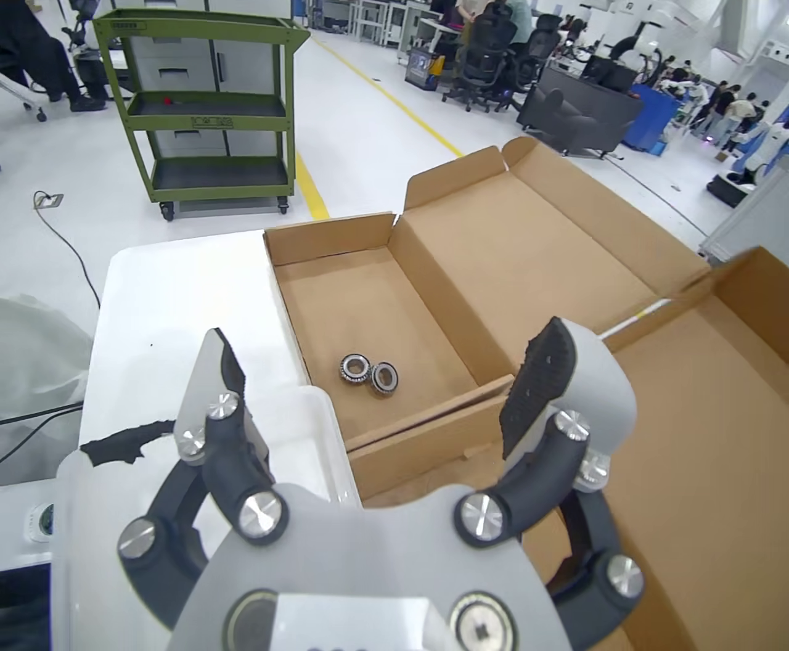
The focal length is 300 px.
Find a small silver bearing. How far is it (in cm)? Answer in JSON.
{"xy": [354, 367], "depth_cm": 36.6}
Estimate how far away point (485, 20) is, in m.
2.612
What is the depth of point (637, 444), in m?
0.244
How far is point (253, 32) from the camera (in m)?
0.933
